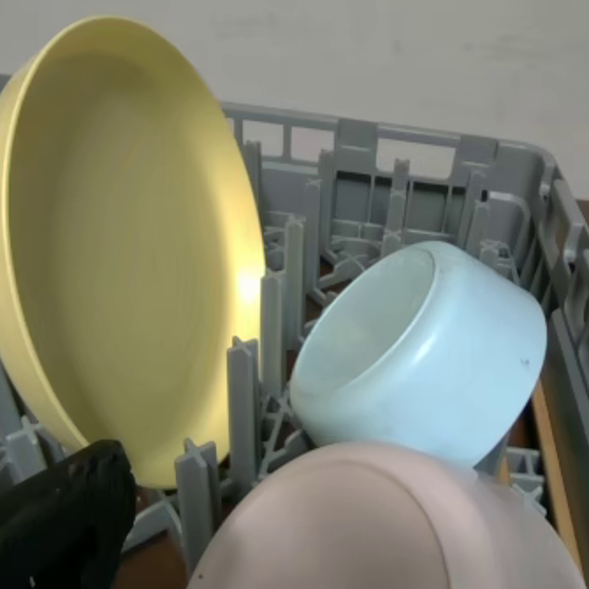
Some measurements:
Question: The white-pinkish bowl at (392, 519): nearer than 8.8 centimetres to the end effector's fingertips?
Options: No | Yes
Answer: Yes

